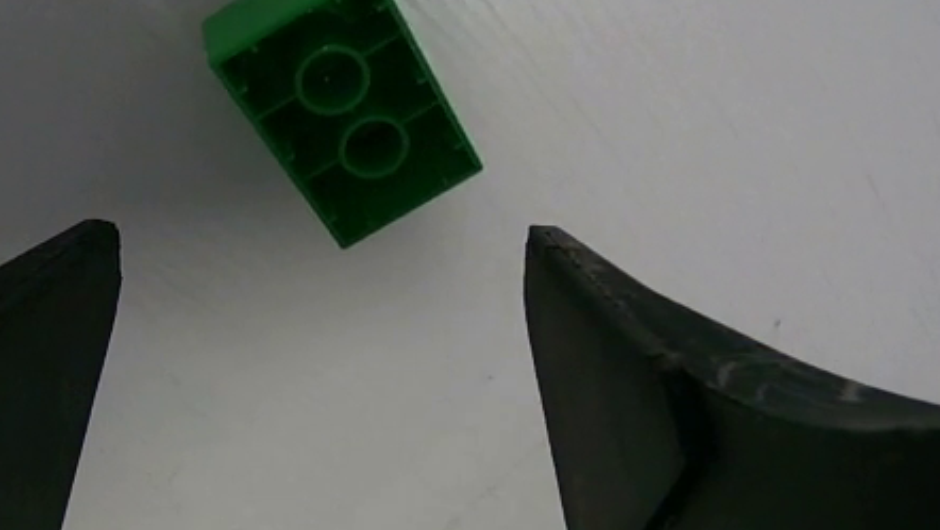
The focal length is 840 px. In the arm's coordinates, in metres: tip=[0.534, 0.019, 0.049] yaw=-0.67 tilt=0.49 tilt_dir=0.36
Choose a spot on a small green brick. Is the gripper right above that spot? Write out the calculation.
Small green brick: at (313, 54)
Where the gripper would land: (307, 218)
Gap right in the image ≈ 0.002 m
Gap up in the image ≈ 0.032 m
Image right, in the arm's axes = (cos(yaw), sin(yaw)) = (cos(-0.67), sin(-0.67)) = (0.784, -0.621)
Image up, in the arm's axes = (-sin(yaw), cos(yaw)) = (0.621, 0.784)
Move = gap right × image right + gap up × image up = 0.002 × (0.784, -0.621) + 0.032 × (0.621, 0.784) = (0.021, 0.024) m
New position = tip + move = (0.534, 0.019) + (0.021, 0.024) = (0.555, 0.043) m
Length of the move = √(0.021² + 0.024²) = 0.032 m
Lined up (within 0.02 m)? 0.032 ≥ 0.02, so no
